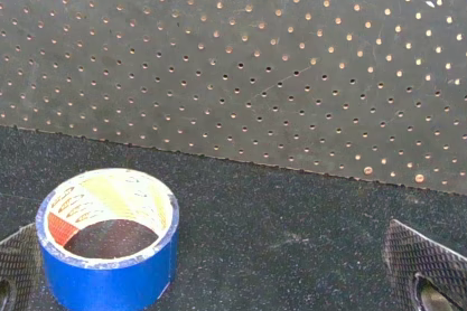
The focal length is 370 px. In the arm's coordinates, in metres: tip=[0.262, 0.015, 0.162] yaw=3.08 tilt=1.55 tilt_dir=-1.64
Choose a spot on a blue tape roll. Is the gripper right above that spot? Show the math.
Blue tape roll: at (109, 239)
Where the gripper would land: below the picture
Gap right in the picture: about -0.066 m
Gap up in the picture: about 0.125 m
Picture right, in the arm's axes = (cos(yaw), sin(yaw)) = (cos(3.08), sin(3.08)) = (-0.998, 0.062)
Picture up, in the arm's axes = (-sin(yaw), cos(yaw)) = (-0.062, -0.998)
Move = gap right * picture right + gap up * picture up = -0.066 * (-0.998, 0.062) + 0.125 * (-0.062, -0.998) = (0.058, -0.129) m
Target = tip + move = (0.262, 0.015) + (0.058, -0.129) = (0.320, -0.114) m
Length of the move = sqrt(0.058^2 + (-0.129)^2) = 0.141 m
Lined up (within 0.02 m)? 0.141 >= 0.02, so no
